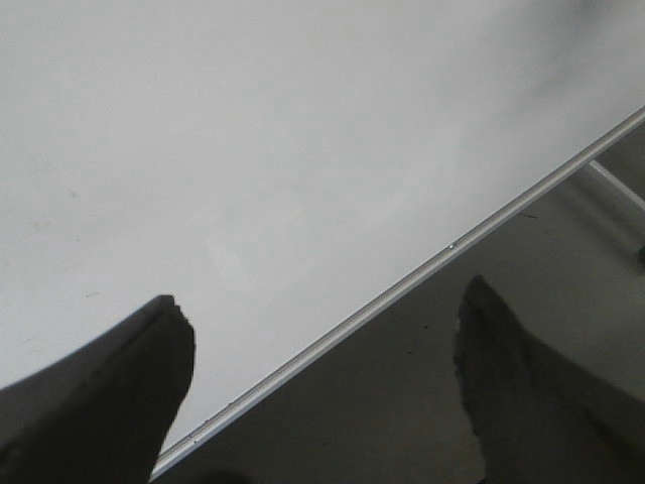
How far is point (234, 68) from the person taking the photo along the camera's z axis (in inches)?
12.23

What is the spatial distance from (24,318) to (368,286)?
0.258m

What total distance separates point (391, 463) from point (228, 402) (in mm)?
598

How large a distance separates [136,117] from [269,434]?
786mm

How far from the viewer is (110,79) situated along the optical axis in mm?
280

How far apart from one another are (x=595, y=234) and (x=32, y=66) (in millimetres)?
1141

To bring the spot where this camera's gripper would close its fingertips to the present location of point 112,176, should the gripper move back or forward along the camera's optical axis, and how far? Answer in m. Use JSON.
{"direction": "forward", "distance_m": 0.185}

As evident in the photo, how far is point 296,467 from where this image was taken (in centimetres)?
90.6

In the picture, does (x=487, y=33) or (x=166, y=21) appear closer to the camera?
(x=166, y=21)

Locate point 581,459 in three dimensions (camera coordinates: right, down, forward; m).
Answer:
(0.034, 0.031, 0.066)

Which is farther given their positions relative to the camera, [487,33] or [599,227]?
[599,227]

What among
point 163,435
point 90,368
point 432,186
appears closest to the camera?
point 90,368

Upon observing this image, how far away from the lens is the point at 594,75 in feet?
1.472

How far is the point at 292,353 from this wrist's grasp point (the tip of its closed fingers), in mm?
328

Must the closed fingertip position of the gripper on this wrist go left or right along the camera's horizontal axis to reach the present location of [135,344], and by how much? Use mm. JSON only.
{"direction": "left", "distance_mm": 32}

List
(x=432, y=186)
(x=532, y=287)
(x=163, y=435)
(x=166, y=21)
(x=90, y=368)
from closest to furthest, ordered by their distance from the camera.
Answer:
1. (x=90, y=368)
2. (x=163, y=435)
3. (x=166, y=21)
4. (x=432, y=186)
5. (x=532, y=287)

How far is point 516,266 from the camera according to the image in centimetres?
108.5

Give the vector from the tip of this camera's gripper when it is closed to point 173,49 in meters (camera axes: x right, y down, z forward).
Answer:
(-0.086, -0.133, 0.174)

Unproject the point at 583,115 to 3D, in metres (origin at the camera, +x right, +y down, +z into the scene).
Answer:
(0.240, -0.098, 0.464)

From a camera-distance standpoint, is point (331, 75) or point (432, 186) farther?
point (432, 186)

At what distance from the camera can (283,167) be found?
0.355 metres

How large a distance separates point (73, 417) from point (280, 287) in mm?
332

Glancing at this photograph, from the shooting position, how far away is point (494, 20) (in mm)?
375

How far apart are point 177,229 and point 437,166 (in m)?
0.215

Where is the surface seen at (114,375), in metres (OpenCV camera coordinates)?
(-0.033, 0.024, 0.079)

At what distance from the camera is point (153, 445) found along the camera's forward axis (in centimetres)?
9.7

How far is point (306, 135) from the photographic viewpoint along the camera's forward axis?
353 millimetres
